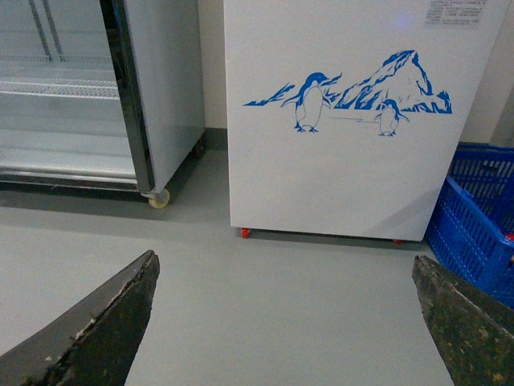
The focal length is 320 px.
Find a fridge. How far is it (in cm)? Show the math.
Pixel: (350, 94)
Endpoints: (228, 120), (465, 120)
Size in pixels = 465 - 228 = 237 px
True size ≈ 49.1 cm
Distance from the camera = focal length * true size / size in pixels = 320 * 49.1 / 237 = 66.3 cm
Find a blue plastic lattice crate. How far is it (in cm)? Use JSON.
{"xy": [471, 220], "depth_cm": 69.5}
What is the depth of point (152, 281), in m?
0.10
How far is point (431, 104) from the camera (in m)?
0.64
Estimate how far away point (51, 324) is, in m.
0.07
